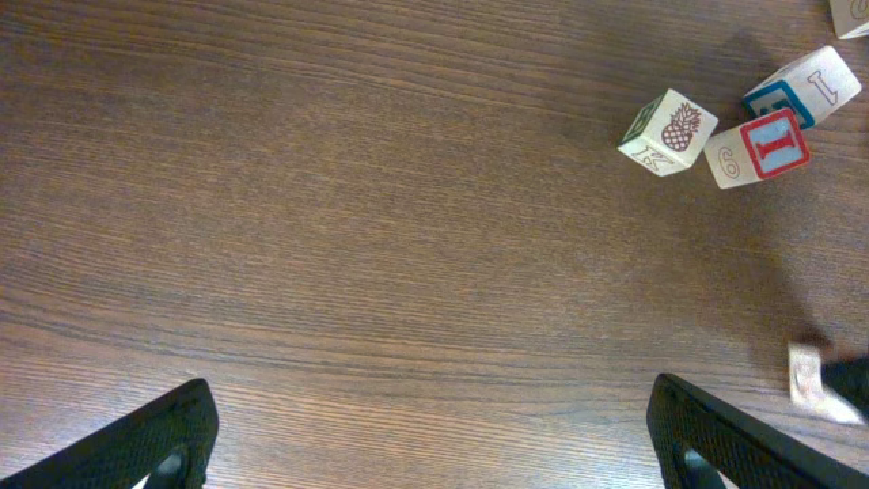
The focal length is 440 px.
Prompt: Relative to my fingertips, how far to the side is the pale block at (812,86)?
Response: 0.194 m to the right.

Prompt: Along the approach vector, what's the offset from the TCP to the pale block at (812,86)?
Response: 0.167 m.

